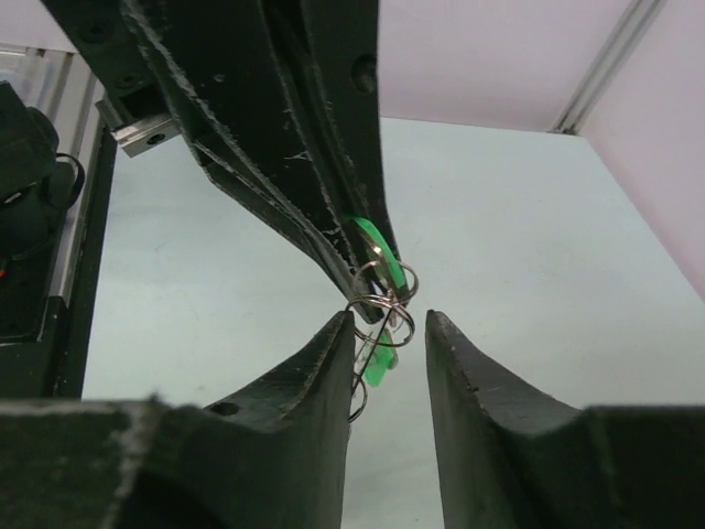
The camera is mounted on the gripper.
Prompt: Which of these is closer to the viewer: pixel (219, 140) or pixel (457, 230)?
Response: pixel (219, 140)

Prompt: Let me know the depth of pixel (67, 201). I need it in millimeters. Leave out the unit.
Response: 460

Prompt: Of the two, pixel (456, 268) and pixel (268, 312), which is closest to the camera?
Response: pixel (268, 312)

Prompt: Let me know the depth of pixel (296, 153). I need it in millimeters. Leave out the unit.
Response: 115

Prompt: From pixel (296, 153), how far is pixel (581, 400) (millimeters)? Leave out the unit.
Response: 446

Prompt: Please determine how far apart pixel (268, 312) and pixel (456, 268) are. I need it in millimeters. Leave out the unit.
Response: 216

